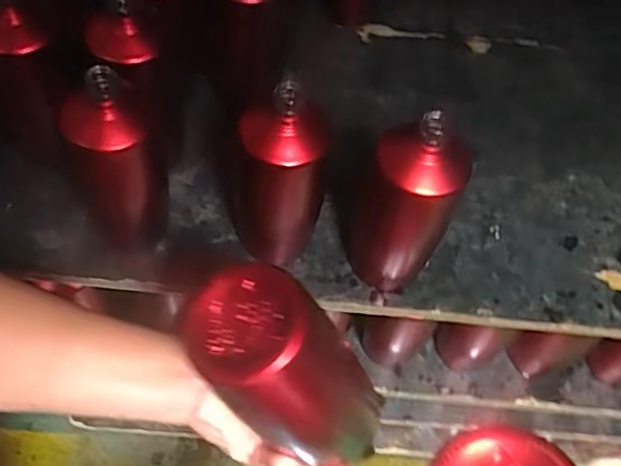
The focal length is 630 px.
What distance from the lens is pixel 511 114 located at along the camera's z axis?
81.1cm

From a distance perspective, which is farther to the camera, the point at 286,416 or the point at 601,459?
the point at 601,459

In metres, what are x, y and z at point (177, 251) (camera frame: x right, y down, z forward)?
(-0.136, 0.019, 0.638)

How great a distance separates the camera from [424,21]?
877 mm

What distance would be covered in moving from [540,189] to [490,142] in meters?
0.09

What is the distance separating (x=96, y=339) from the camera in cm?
42.3

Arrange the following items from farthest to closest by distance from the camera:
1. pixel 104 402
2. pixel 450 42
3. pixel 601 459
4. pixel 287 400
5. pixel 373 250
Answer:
pixel 601 459 > pixel 450 42 > pixel 373 250 > pixel 104 402 > pixel 287 400

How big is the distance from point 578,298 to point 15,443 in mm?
1097

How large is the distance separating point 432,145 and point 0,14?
1.247 ft

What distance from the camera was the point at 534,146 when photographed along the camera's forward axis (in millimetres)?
790

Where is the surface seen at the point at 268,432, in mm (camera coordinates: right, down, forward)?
(-27, 127, 398)

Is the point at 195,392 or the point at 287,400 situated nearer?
the point at 287,400

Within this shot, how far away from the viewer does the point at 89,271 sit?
2.027ft

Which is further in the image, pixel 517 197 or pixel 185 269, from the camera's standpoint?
pixel 517 197

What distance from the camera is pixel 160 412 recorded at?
1.452ft

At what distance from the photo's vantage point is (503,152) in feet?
2.55

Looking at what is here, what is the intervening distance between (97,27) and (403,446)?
3.221 ft

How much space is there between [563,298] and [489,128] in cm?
24.9

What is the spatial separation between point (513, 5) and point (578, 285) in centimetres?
45.8

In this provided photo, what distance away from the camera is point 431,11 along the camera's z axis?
2.892ft

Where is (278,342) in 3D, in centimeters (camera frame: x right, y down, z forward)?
(-1.7, 5.8, 33.0)

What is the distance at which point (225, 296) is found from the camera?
351 millimetres

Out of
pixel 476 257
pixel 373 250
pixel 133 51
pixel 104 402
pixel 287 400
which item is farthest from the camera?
pixel 476 257
